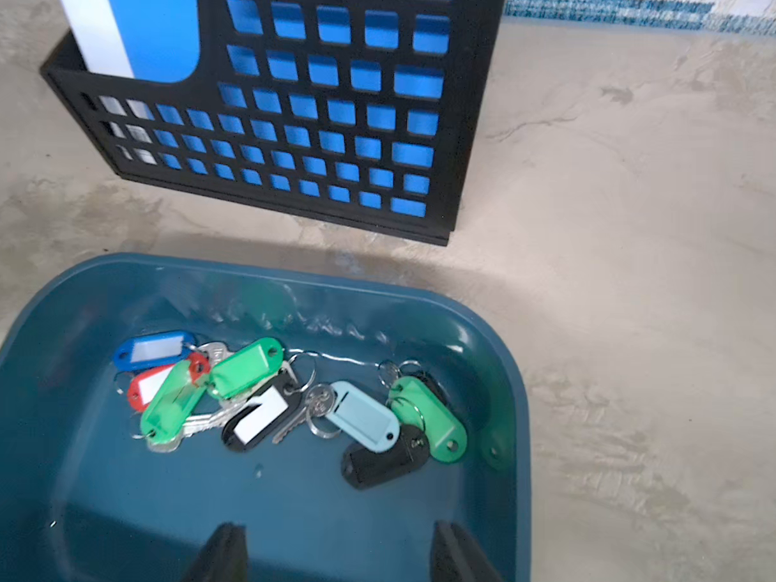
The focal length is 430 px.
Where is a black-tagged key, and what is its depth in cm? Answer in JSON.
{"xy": [367, 467], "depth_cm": 23.3}
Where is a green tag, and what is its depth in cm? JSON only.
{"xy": [418, 409], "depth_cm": 23.5}
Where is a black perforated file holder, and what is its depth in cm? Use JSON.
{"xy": [320, 116], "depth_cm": 22.8}
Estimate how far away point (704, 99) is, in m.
0.317
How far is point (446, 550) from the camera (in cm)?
8.5
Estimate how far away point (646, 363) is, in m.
0.244
